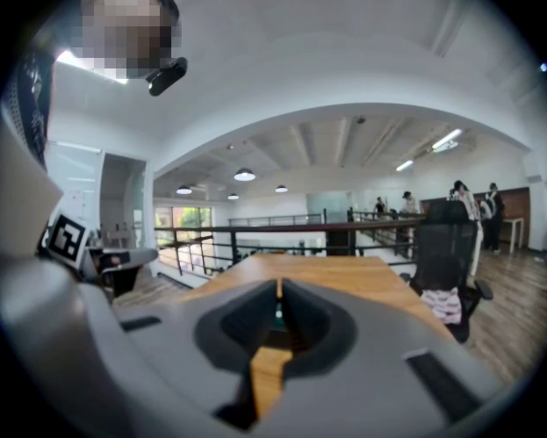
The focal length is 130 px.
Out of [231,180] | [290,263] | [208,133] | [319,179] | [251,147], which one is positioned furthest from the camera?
[231,180]

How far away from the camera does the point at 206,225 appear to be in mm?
6770

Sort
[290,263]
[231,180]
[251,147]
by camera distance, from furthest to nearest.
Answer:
[231,180], [251,147], [290,263]

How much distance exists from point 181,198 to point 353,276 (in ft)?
22.203

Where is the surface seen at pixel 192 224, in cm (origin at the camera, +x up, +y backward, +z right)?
(-28.7, -632.2, -420.1)

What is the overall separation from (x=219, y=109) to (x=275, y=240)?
616.0cm

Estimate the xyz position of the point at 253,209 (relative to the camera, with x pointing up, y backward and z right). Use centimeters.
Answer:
(52.3, -710.4, -109.5)

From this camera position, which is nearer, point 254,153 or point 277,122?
point 277,122

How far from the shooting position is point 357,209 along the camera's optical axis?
546.0 centimetres

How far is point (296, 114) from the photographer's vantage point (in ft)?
3.728

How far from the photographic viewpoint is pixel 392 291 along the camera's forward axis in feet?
1.310

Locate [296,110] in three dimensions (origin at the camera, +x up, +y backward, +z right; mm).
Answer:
(1099, -1091, 220)

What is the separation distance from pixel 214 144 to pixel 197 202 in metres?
5.030

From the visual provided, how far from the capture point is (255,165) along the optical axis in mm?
5821

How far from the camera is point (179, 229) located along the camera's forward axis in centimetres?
191.8

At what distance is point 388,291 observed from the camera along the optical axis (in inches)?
16.03

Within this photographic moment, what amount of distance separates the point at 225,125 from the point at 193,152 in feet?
2.268

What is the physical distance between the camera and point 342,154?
462.7 centimetres

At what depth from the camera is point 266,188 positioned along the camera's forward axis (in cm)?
681.2

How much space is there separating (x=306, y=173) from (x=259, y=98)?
528.0 cm

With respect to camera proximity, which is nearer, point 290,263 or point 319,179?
point 290,263

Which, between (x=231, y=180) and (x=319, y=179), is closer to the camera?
(x=319, y=179)

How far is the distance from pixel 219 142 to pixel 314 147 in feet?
13.503
